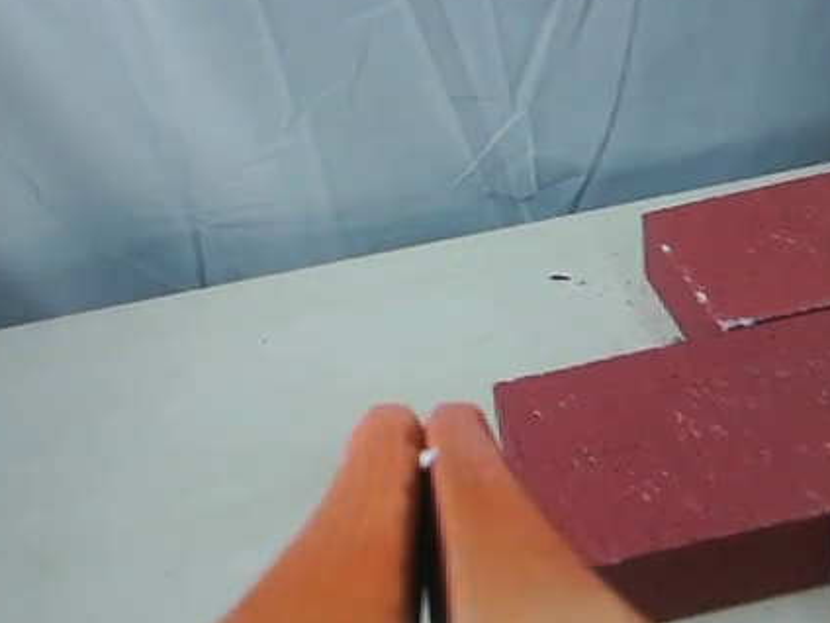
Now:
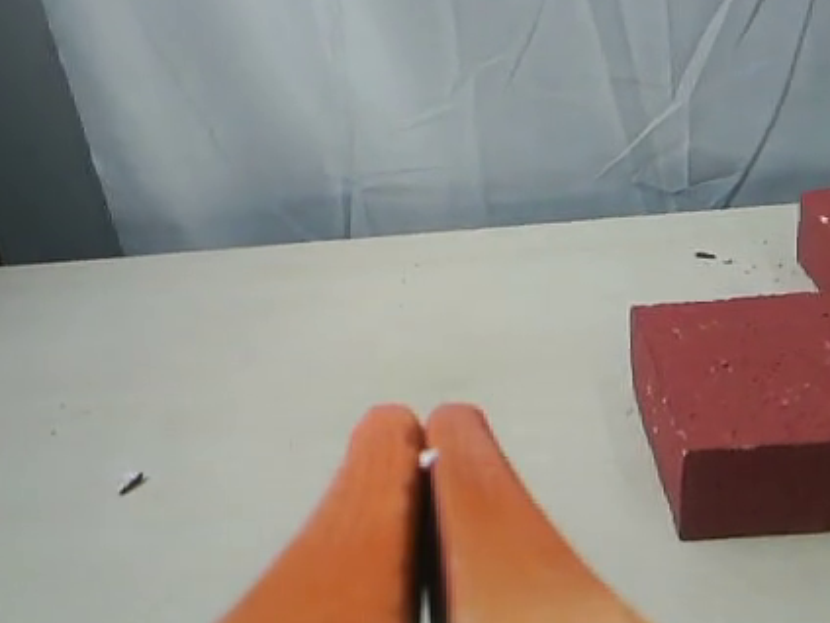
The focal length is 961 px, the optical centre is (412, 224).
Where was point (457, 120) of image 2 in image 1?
[299, 152]
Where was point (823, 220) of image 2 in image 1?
[664, 249]
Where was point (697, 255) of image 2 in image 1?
[552, 278]
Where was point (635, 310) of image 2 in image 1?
[497, 387]
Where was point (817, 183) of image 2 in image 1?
[657, 170]
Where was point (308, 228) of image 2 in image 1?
[158, 272]
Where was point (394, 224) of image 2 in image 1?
[248, 258]
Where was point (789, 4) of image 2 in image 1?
[617, 8]
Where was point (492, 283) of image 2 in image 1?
[355, 334]
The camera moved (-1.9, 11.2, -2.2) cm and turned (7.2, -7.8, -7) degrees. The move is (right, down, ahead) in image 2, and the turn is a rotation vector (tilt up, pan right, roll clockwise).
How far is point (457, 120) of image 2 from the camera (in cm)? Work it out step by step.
Match in image 1: (299, 152)
Lens distortion: small
With the camera's turn undone = (299, 152) rotated by (-7.2, 7.8, 7) degrees = (432, 268)
Disparity in y = 268 - 120 = 148 px
Pixels from centre = 268 - 224 = 44 px
Depth = (focal length * move down - pixels from centre * move ahead) / disparity = (961 * 11.2 - 44 * (-2.2)) / 148 = (10763.2 - (-96.8)) / 148 = 10860 / 148 = 73.4 cm
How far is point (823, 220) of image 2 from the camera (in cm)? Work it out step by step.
Match in image 1: (664, 249)
Lens distortion: small
With the camera's turn undone = (664, 249) rotated by (-7.2, 7.8, 7) degrees = (801, 416)
Disparity in y = 416 - 220 = 196 px
Pixels from centre = 416 - 224 = 192 px
Depth = (focal length * move down - pixels from centre * move ahead) / disparity = (961 * 11.2 - 192 * (-2.2)) / 196 = (10763.2 - (-422.4)) / 196 = 11185.6 / 196 = 57.1 cm
